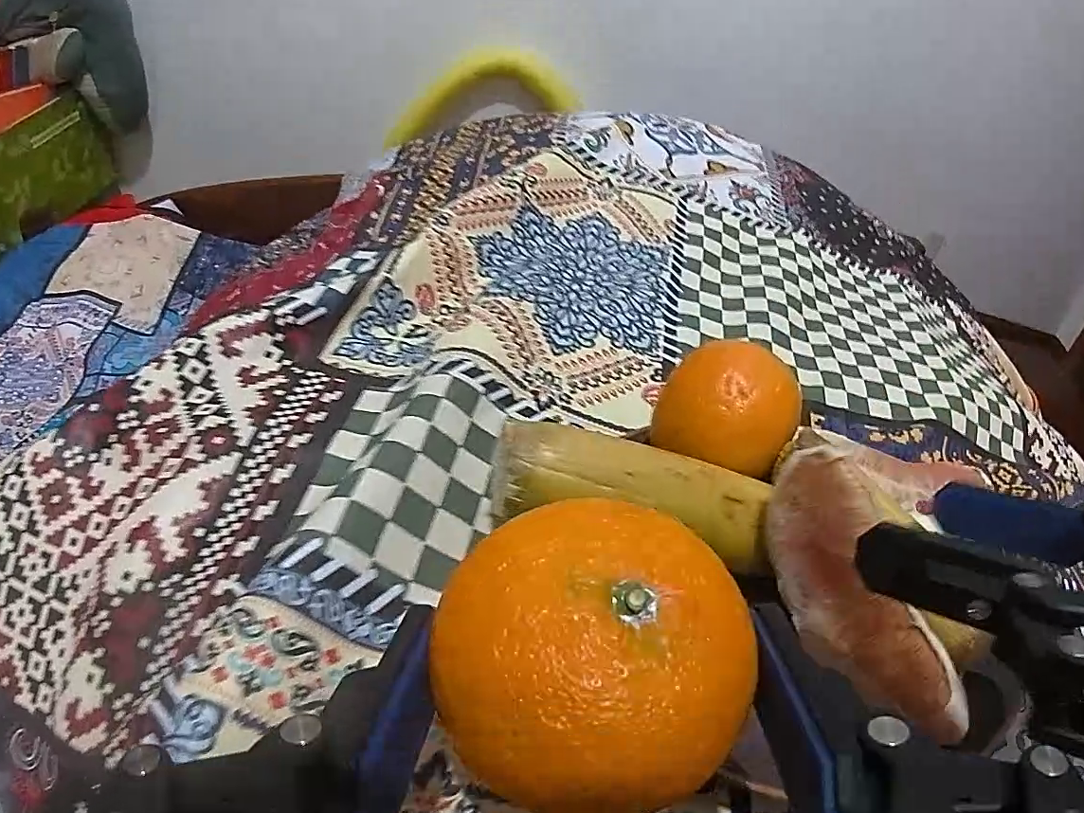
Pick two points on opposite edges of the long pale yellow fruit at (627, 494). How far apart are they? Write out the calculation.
Real span: about 8.9 cm
Edge pixels: (495, 466), (762, 523)
Apparent span = sqrt((762 - 495)^2 + (523 - 466)^2) = 273 px
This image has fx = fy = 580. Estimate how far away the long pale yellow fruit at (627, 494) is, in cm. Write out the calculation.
Distance from the camera = focal length * real span / apparent span = 580 * 8.9 / 273 = 18.9 cm
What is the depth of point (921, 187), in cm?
130.2
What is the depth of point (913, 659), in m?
0.154
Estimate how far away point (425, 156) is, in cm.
47.9
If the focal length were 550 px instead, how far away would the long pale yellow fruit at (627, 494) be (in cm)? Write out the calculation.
Distance from the camera = focal length * real span / apparent span = 550 * 8.9 / 273 = 17.9 cm
